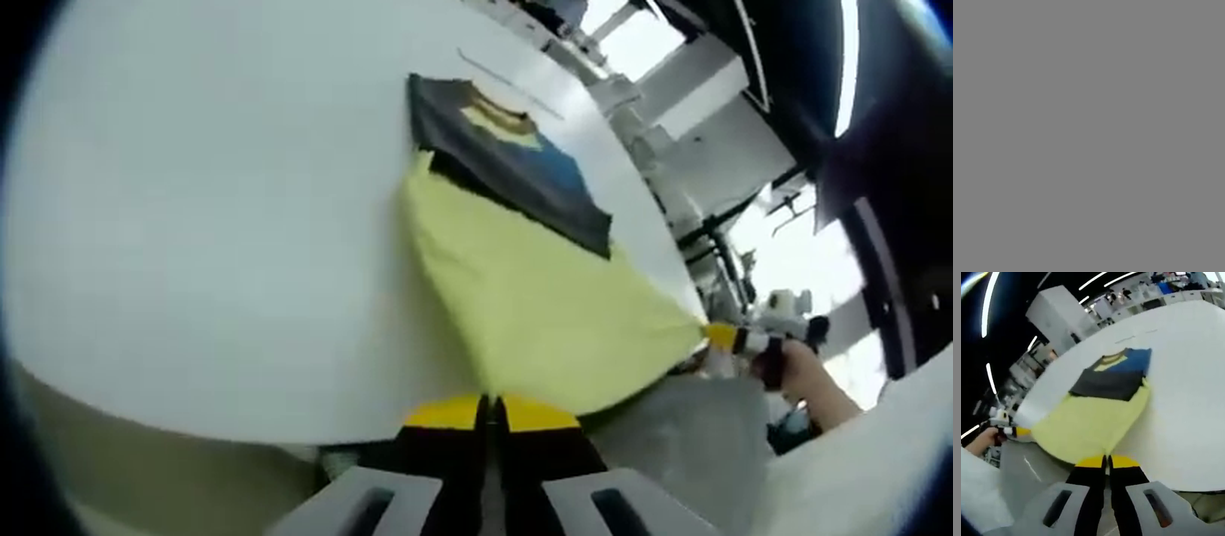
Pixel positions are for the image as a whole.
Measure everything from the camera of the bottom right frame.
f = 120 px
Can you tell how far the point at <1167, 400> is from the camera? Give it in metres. 0.197 metres
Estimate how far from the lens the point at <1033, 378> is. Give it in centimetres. 510.3 centimetres
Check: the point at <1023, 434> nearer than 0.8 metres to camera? yes
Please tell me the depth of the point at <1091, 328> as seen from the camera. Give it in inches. 106.5 inches
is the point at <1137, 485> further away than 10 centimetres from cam no
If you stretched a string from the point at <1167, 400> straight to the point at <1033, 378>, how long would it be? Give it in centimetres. 592.0 centimetres
